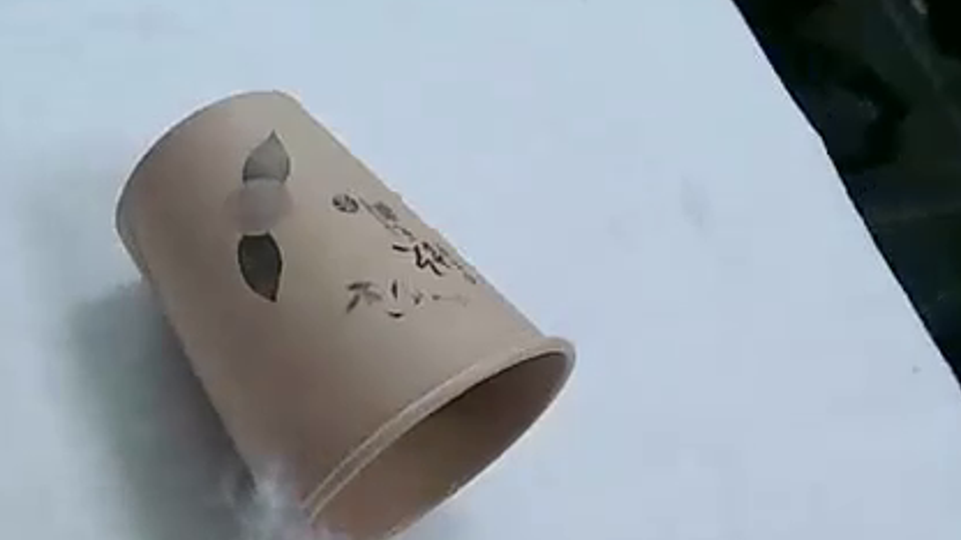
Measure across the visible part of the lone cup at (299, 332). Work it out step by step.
Physical size ≈ 5.4 cm
Opposite edges: (221, 421), (408, 211)
Size in the image = √((408 - 221)² + (421 - 211)²) = 281 px
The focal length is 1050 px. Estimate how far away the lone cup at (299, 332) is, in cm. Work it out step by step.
Distance from the camera = focal length · physical size / size in the image = 1050 · 5.4 / 281 = 20.2 cm
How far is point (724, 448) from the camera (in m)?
0.30
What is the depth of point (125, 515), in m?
0.22
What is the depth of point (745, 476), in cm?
29.5
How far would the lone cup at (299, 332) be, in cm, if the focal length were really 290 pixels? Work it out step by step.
Distance from the camera = focal length · physical size / size in the image = 290 · 5.4 / 281 = 5.6 cm
